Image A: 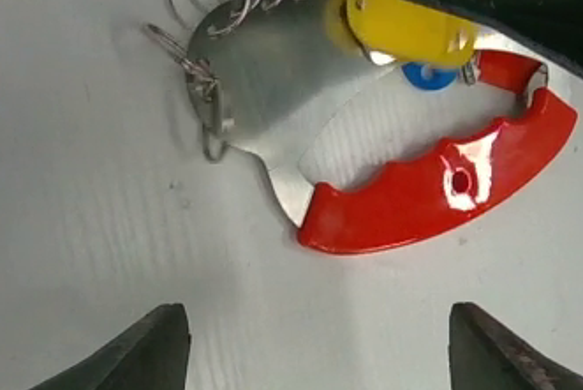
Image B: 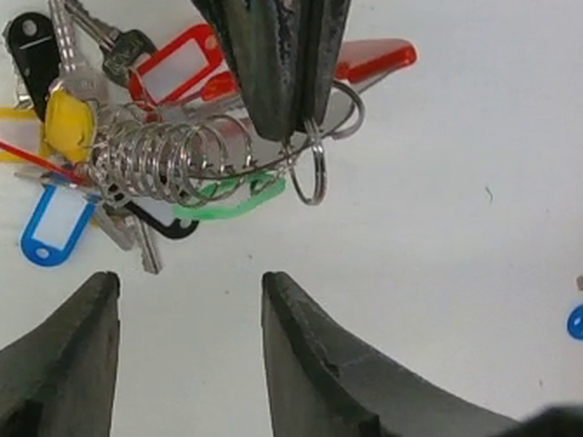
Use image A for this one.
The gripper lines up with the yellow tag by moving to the right.
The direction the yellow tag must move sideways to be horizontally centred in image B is right.
